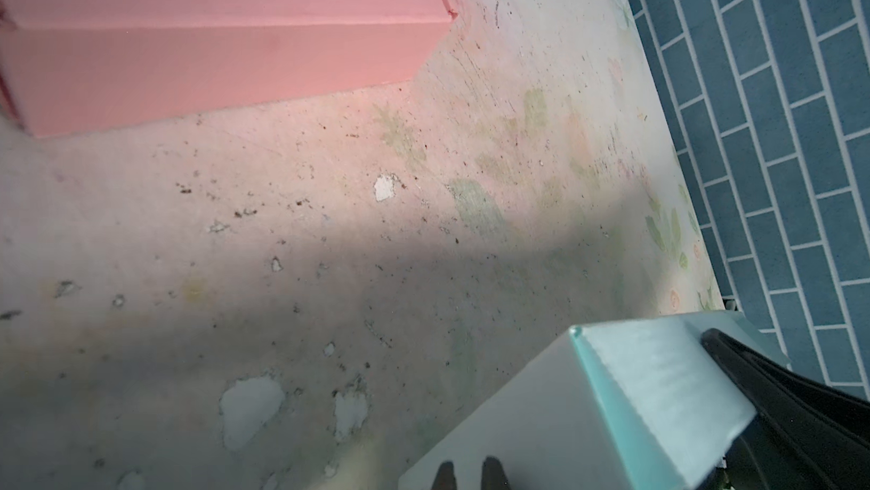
Operator: hmm, the pink box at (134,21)... left of my hand or right?
Robot: left
Operator: Along the gripper's pointing direction, how far is the fingertip plane from the pink box? Measure in millimeters. Roughly is fine.
Robot: 39
